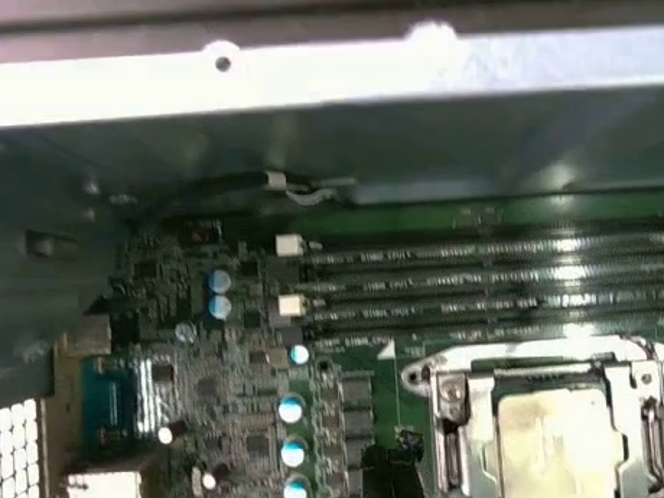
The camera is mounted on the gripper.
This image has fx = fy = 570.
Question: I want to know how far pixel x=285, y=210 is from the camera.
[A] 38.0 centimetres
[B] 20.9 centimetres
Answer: [B]

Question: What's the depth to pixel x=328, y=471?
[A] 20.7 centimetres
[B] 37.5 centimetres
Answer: [A]

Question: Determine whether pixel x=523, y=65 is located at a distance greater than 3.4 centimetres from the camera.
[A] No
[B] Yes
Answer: [B]

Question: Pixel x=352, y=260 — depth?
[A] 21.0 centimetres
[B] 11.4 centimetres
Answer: [A]

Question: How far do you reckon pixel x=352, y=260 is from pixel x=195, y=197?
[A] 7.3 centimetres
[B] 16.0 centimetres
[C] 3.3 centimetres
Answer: [A]

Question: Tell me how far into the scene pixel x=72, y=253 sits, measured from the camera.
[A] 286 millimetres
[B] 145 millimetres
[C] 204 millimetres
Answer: [B]

